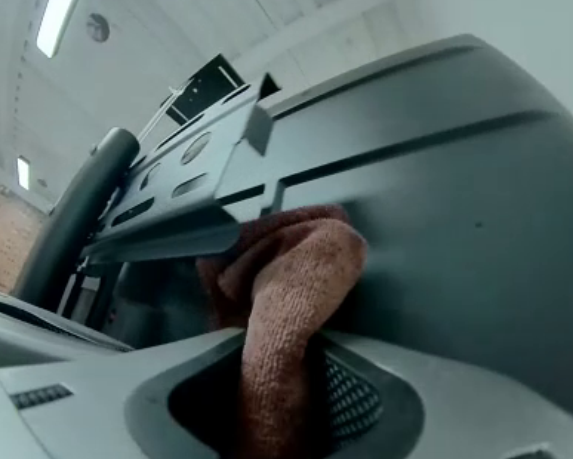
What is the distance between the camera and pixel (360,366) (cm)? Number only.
6.5

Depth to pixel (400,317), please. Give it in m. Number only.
0.107

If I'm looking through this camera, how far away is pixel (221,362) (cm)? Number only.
7.1

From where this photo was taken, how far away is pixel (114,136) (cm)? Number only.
22.2

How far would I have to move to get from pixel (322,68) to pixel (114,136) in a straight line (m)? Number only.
1.524

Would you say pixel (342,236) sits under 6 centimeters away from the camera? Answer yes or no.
no

